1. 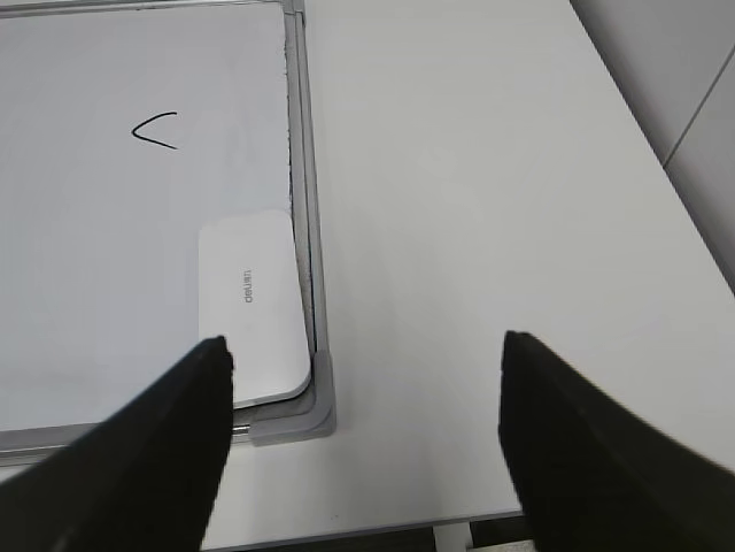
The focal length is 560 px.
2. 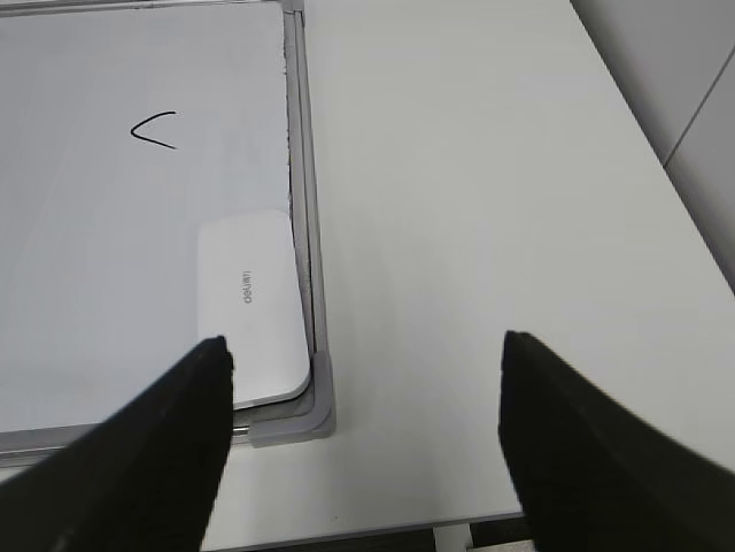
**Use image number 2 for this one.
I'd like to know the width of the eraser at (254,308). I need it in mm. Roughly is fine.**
61

